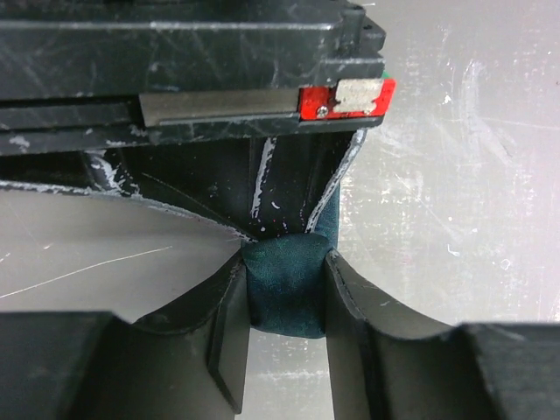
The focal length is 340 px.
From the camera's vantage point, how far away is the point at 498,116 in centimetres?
15.5

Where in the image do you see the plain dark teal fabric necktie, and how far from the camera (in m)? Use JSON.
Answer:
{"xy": [282, 298], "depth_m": 0.130}

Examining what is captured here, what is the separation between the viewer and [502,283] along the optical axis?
0.167 meters

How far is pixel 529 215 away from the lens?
16.3 cm

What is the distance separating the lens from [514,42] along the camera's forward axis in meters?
0.151

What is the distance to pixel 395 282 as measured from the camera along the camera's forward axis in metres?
0.164

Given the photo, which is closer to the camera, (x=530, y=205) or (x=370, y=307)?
(x=370, y=307)

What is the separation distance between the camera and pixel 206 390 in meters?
0.069

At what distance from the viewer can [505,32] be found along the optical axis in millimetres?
150

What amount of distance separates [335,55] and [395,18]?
0.106m

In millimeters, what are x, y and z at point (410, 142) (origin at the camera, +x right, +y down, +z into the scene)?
(57, -31, 155)

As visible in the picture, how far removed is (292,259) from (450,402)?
9.3cm

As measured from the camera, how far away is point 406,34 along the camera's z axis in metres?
0.148

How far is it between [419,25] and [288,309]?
133 mm

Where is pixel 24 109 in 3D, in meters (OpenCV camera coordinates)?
(-0.048, -0.019, 0.063)

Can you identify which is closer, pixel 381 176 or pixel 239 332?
pixel 239 332

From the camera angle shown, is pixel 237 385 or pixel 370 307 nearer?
pixel 370 307

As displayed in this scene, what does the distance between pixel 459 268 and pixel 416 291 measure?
24mm
